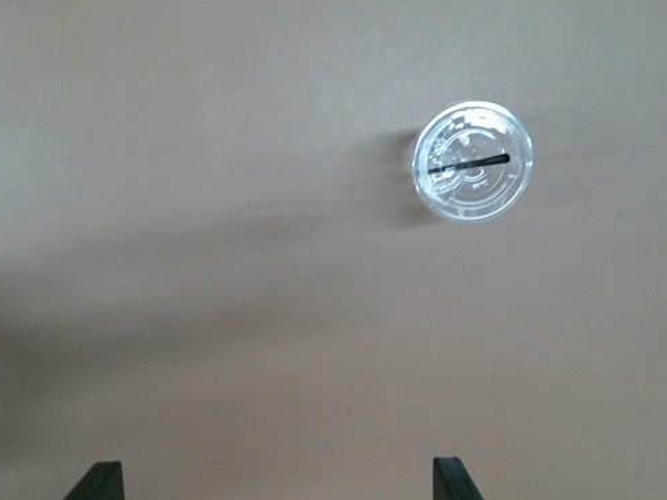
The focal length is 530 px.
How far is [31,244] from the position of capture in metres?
0.587

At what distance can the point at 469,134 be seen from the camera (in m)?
0.440

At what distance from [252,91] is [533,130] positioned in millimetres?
300

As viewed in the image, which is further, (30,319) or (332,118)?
(30,319)

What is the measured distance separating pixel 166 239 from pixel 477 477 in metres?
0.479

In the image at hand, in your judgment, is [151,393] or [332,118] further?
[151,393]

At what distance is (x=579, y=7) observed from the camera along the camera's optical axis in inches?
21.48

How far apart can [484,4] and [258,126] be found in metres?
0.260

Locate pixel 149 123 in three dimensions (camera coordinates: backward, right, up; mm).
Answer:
(-564, -198, 135)

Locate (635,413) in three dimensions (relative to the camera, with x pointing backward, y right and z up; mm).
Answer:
(-633, 364, -199)

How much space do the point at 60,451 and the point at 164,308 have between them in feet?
0.799

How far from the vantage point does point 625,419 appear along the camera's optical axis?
2.083 ft

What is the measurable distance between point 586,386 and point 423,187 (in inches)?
14.07

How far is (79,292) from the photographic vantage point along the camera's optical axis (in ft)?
1.963

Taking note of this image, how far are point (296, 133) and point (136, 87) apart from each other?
6.94 inches

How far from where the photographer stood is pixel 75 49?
0.548 m

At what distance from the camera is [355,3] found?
1.783 ft

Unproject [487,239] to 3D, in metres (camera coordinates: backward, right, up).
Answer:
(-0.591, 0.170, 0.011)

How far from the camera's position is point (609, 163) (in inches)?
22.69

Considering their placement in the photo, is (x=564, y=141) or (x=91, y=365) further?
(x=91, y=365)

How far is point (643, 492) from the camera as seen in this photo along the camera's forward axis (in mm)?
654
